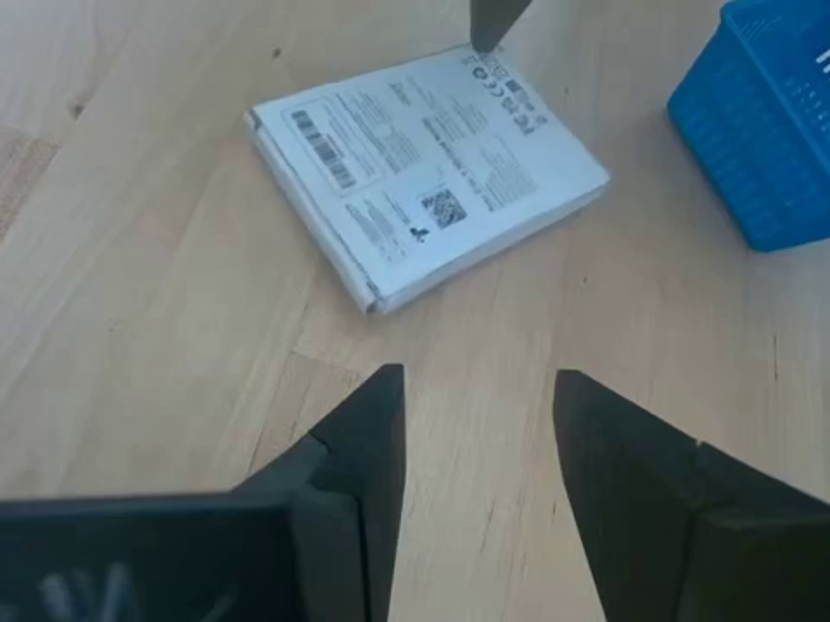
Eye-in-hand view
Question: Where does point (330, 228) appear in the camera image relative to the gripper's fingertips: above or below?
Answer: In the camera image, point (330, 228) is above the gripper's fingertips.

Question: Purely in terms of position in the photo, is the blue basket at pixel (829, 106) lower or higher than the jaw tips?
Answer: The blue basket at pixel (829, 106) is higher in the photo.

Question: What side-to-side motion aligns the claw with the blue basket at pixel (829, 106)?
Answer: Approximately 21.6 cm to the right.

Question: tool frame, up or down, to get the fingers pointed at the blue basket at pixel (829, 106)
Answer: Move up.

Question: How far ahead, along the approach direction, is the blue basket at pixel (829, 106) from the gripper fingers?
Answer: 24.6 cm ahead.

